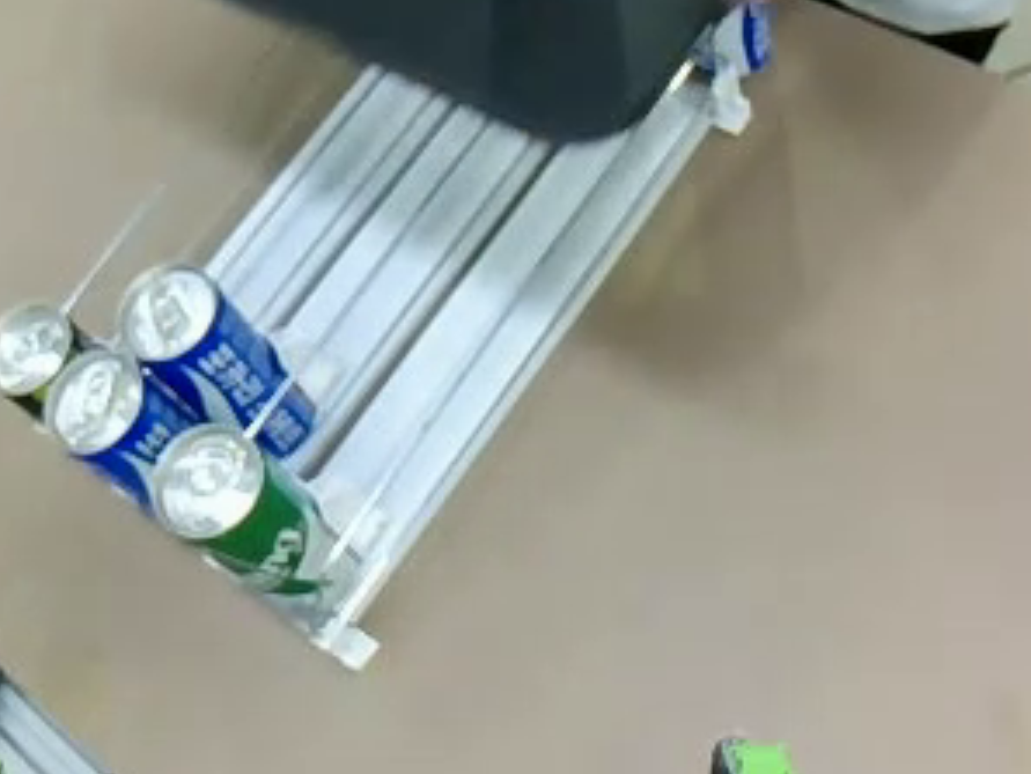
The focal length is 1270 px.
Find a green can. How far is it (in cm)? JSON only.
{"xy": [223, 498], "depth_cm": 52.6}
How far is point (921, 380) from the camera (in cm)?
60.0
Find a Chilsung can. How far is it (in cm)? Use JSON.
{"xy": [185, 324], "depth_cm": 57.2}
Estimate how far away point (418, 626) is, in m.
0.63
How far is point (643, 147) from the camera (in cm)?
69.8
